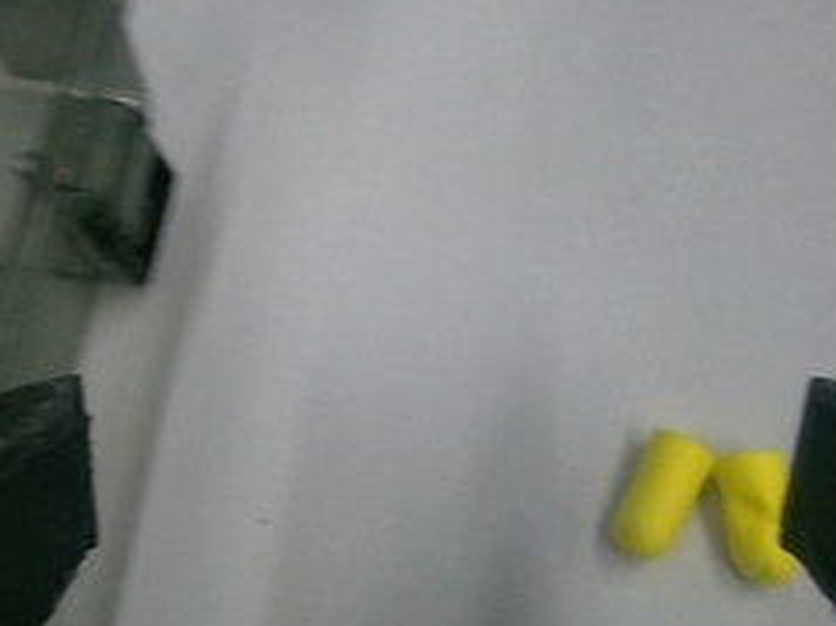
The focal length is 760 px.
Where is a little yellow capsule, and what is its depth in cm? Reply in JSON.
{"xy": [676, 463], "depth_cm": 14.2}
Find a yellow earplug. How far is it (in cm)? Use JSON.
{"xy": [750, 473], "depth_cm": 14.3}
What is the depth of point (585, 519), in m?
0.151
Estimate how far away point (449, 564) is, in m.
0.147
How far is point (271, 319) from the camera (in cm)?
16.3
